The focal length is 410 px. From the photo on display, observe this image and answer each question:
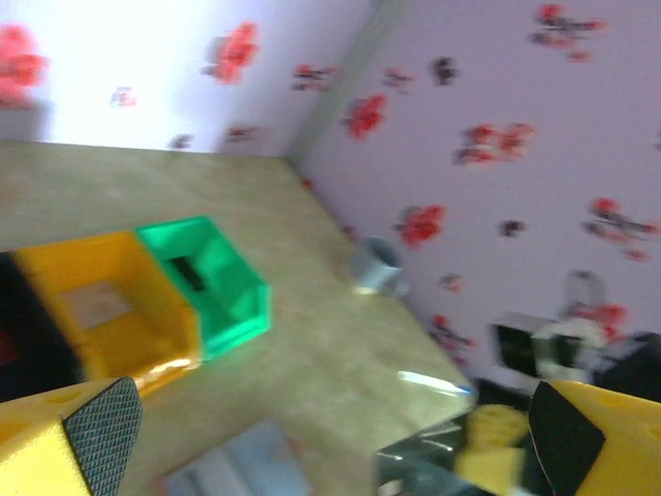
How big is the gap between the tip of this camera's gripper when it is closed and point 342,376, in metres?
0.558

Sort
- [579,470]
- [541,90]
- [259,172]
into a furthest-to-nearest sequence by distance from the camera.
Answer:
[259,172] → [541,90] → [579,470]

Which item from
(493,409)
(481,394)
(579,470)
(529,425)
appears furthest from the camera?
(481,394)

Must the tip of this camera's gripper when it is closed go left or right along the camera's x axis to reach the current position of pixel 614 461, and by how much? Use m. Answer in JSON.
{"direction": "right", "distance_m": 0.050}

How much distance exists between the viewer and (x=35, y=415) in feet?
0.235

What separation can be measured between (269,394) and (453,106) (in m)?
0.629

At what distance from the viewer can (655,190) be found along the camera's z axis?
2.072 feet

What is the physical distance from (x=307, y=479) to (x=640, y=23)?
80.6 centimetres

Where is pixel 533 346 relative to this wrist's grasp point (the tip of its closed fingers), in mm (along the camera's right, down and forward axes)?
(153, 45, 210)

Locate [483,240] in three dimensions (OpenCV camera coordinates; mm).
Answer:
(302, -15, 797)

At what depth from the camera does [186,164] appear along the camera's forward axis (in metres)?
0.783

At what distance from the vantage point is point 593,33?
0.649 metres

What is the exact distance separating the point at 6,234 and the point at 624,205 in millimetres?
889

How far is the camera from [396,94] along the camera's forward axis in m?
0.864

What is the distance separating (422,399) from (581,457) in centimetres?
66.1

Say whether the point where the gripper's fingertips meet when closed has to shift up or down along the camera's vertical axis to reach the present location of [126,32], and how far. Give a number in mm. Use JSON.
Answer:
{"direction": "up", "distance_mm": 337}

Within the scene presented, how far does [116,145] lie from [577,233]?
0.820m

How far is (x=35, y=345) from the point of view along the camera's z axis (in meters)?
0.382

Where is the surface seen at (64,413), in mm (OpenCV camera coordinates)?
(-49, 31, 74)

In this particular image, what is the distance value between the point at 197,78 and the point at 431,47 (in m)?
0.456

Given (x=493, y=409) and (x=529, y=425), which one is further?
(x=493, y=409)

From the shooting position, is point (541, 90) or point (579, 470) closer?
point (579, 470)

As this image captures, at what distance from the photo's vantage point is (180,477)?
1.301ft

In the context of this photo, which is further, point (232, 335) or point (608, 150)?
point (608, 150)

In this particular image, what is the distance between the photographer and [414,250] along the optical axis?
0.885m

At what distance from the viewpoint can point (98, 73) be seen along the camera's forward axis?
59.4 centimetres

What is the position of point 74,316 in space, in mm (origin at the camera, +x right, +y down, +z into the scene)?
(-287, 77, 452)
